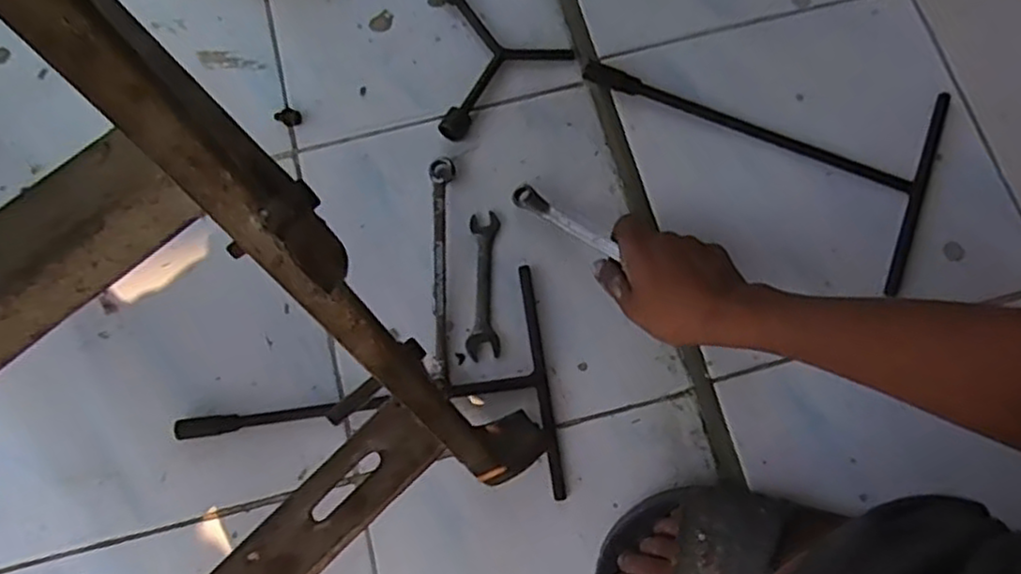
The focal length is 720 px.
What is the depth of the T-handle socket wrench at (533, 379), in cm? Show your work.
Edges: (176, 438), (549, 377)
Real size across the line of sight ≈ 31.1 cm
Size in the image = √((549 − 176)² + (438 − 377)²) = 378 px
Depth = focal length × real size / size in the image = 720 × 31.1 / 378 = 59.2 cm
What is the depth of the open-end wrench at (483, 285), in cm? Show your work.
Edges: (476, 214), (477, 362)
Real size across the line of sight ≈ 12.8 cm
Size in the image = √((477 − 476)² + (362 − 214)²) = 148 px
Depth = focal length × real size / size in the image = 720 × 12.8 / 148 = 62.3 cm
